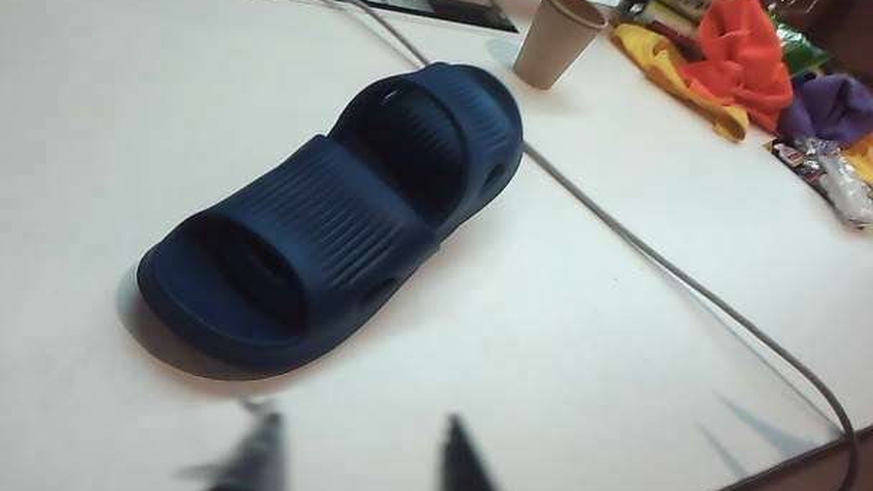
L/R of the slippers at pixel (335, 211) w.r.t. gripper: left
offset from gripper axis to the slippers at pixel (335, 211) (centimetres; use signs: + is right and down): [-4.7, 12.7]
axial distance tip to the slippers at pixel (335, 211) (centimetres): 26.4
